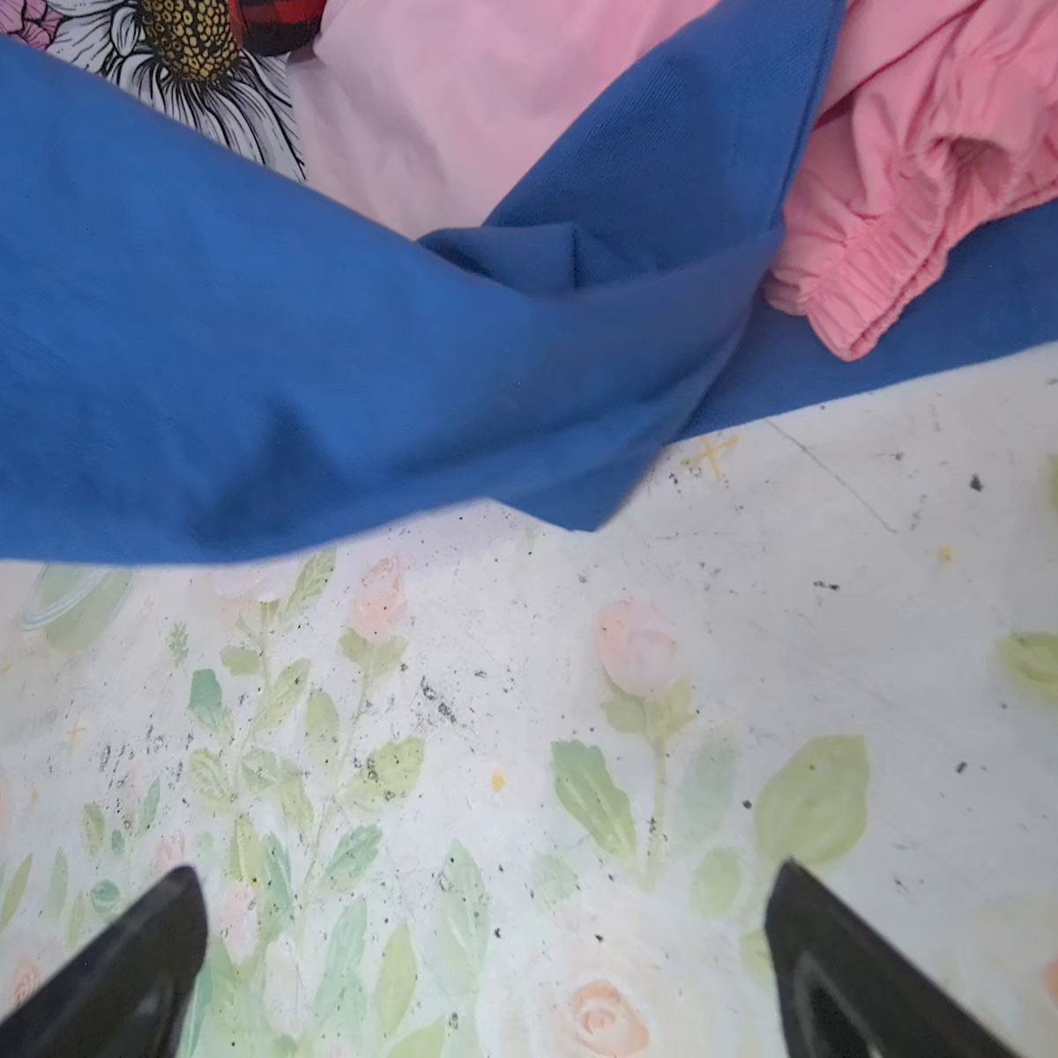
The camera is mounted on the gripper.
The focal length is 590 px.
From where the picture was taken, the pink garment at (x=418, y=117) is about 290 millimetres away.
